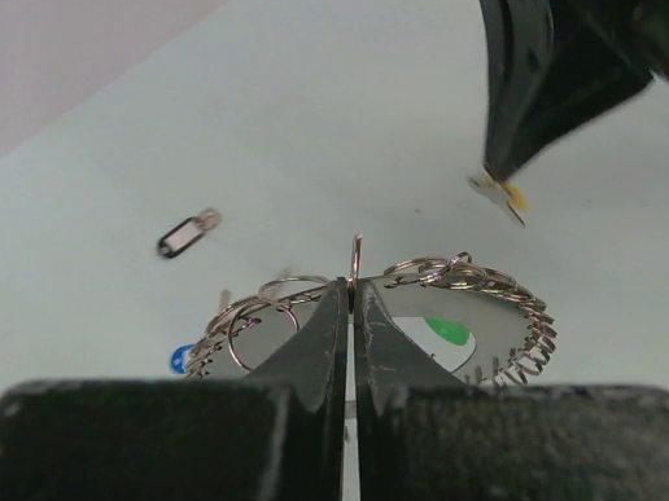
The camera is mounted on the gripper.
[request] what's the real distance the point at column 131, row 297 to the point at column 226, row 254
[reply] ~9 cm
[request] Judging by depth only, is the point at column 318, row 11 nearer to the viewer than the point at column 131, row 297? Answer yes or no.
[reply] No
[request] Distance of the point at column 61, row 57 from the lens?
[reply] ~60 cm
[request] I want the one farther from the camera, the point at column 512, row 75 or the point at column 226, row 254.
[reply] The point at column 226, row 254
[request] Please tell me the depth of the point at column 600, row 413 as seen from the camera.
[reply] ~3 cm
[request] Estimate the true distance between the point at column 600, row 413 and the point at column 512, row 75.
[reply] ~19 cm
